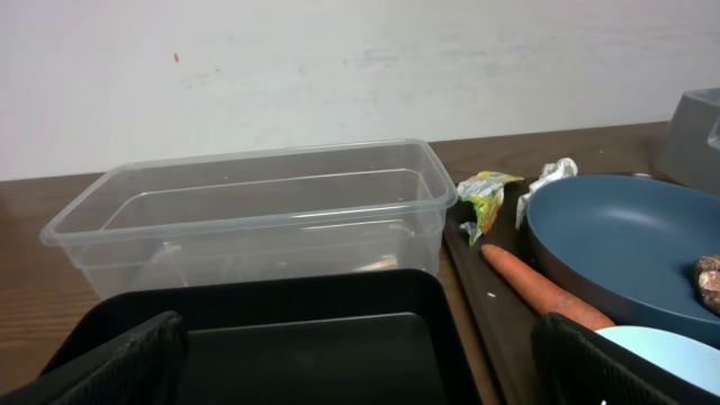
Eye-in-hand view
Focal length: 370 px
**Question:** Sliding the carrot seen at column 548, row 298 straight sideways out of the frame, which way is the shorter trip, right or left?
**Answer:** right

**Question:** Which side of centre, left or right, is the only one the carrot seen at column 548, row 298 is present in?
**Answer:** right

